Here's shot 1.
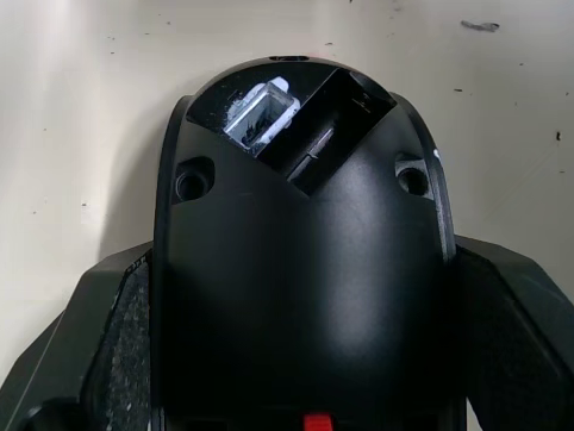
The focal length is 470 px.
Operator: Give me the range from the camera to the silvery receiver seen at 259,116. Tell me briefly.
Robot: Approximately 3.7 inches.
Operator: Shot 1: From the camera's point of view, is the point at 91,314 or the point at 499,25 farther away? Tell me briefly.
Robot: The point at 499,25, by depth.
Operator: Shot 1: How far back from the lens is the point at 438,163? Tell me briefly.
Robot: Somewhere near 3.7 inches.
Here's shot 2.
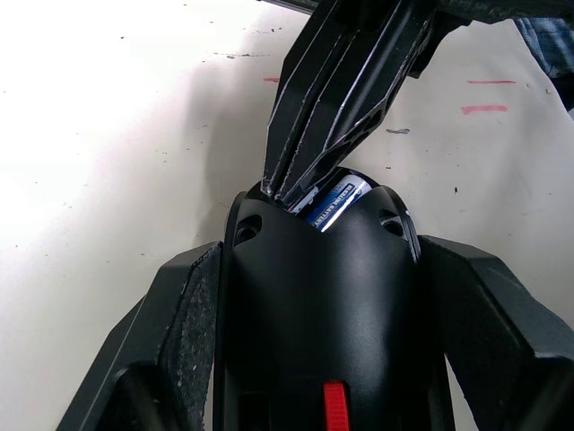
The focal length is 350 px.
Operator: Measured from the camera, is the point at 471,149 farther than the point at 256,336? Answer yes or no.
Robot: Yes
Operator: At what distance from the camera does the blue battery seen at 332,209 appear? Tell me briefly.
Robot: It's 3.7 inches away.
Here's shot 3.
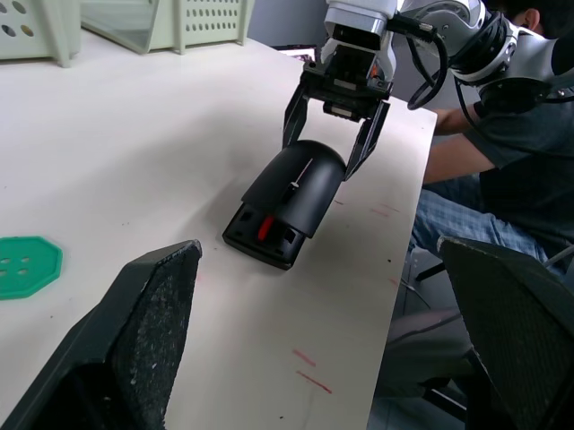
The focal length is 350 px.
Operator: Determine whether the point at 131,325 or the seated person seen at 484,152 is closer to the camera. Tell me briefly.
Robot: The point at 131,325 is in front.
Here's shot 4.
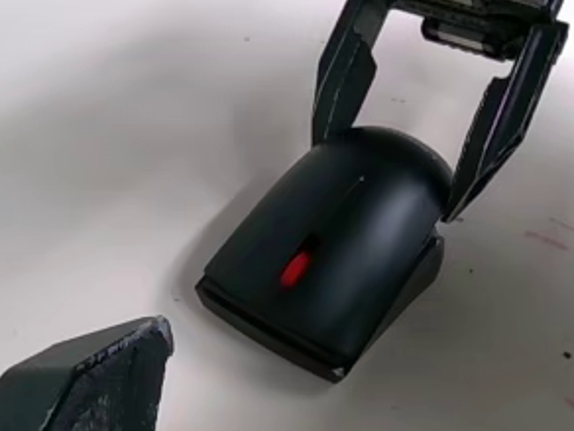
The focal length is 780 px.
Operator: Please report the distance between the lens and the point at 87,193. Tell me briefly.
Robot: That's 11.1 inches.
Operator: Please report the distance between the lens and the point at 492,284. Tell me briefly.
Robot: Its depth is about 11.4 inches.
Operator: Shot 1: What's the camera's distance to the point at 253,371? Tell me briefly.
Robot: Looks like 3.0 inches.
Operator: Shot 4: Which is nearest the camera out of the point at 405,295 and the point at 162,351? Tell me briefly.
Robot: The closer one is the point at 162,351.
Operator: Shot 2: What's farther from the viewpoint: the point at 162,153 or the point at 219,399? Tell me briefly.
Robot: I think the point at 162,153.
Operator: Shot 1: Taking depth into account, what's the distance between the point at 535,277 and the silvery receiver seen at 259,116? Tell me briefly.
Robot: The distance is about 2.2 inches.
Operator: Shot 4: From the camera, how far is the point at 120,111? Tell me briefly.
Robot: That's 13.0 inches.
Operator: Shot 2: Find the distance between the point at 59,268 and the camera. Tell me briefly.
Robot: Its depth is about 4.6 inches.
